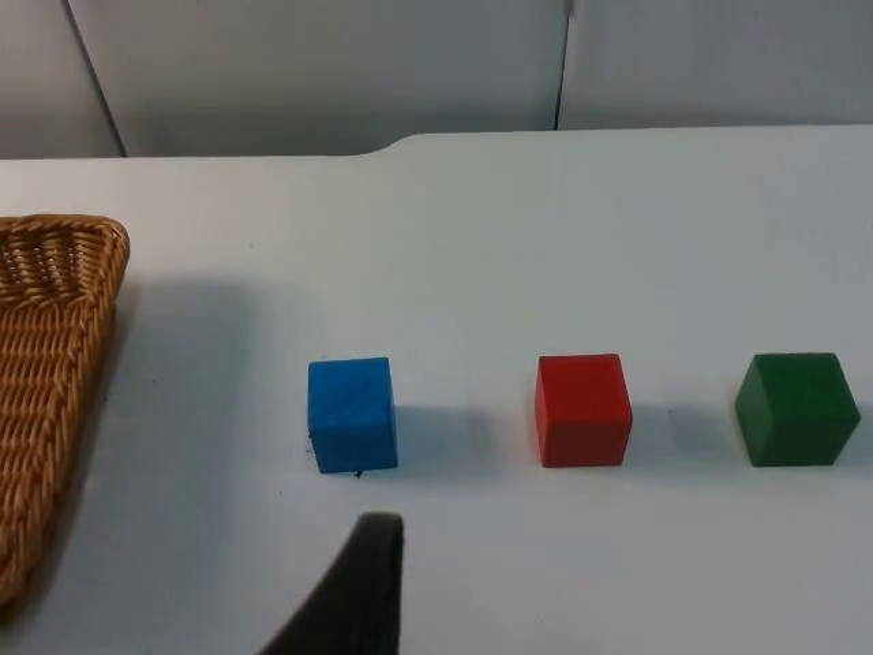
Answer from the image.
Want the green cube at (798, 415) farther from the image centre? Push it from which side, left or right?
a: left
b: right
a
If the blue cube at (352, 437) were turned to face the red cube at (583, 403), would it be facing to the left or right in the photo?
a: right
b: left
a
Measuring sideways from the red cube at (583, 403), which edge of the frame, left or right, could a ruler reach only in the longest distance?
a: right
b: left
b
If a cloth were dragged sideways across the view toward the right, which would be the final one it met, the blue cube at (352, 437) or the green cube at (798, 415)?
a: the green cube
b: the blue cube
a
Drag the basket at (62, 266) horizontally toward the nearest side edge of the frame. Which of its sides is at the back, right or left?
a: left
b: right
b
